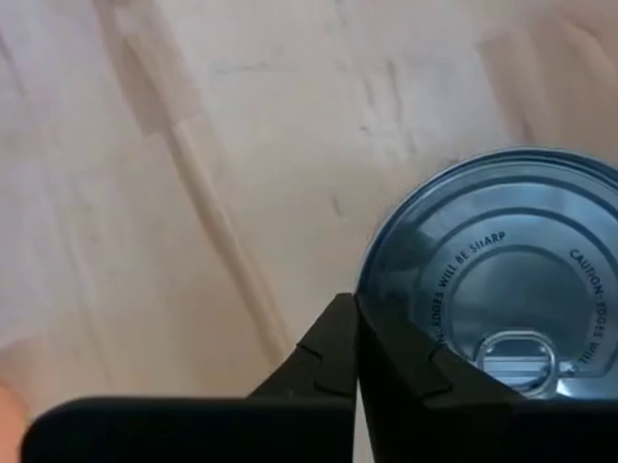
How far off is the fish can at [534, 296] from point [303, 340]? It's about 88 mm.
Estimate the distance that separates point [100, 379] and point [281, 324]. approx 69 mm
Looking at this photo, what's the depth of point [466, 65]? I'd estimate 129 mm.
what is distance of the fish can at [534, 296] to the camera 129 mm.
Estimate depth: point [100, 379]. Somewhere near 150 mm.
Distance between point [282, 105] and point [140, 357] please approx 99 mm
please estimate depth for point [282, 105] Point [282, 105] sits about 136 mm away.
